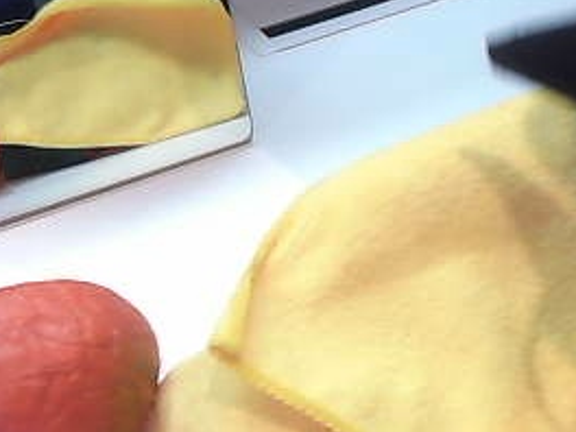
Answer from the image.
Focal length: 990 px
(1) Say the depth of pixel column 245, row 44. (in inches) Digits only.
Solution: 23.2
(2) What's the z-distance of pixel column 376, row 286 from the camera? (in inches) Digits only.
Solution: 12.8
(3) How far from the camera would you say pixel column 232, row 49 is? (in inches) Digits only.
Solution: 19.4
